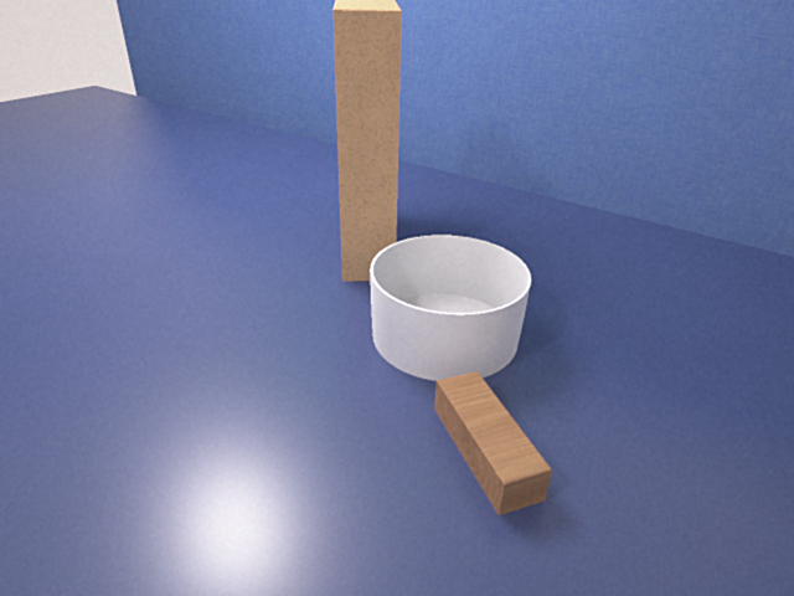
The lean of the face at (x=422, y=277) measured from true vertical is 2 degrees.
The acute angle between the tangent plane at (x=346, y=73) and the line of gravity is 0 degrees.
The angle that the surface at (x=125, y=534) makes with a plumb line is 90 degrees.
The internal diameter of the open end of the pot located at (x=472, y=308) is 11.4 cm.
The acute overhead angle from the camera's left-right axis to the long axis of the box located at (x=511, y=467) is 70 degrees.
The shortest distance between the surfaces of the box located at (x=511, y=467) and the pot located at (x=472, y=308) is 1.9 cm.
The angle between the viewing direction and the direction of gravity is 58 degrees.
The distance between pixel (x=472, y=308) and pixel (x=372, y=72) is 20.0 cm.
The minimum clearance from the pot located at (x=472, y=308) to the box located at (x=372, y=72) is 3.2 cm.
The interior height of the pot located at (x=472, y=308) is 5.4 cm.
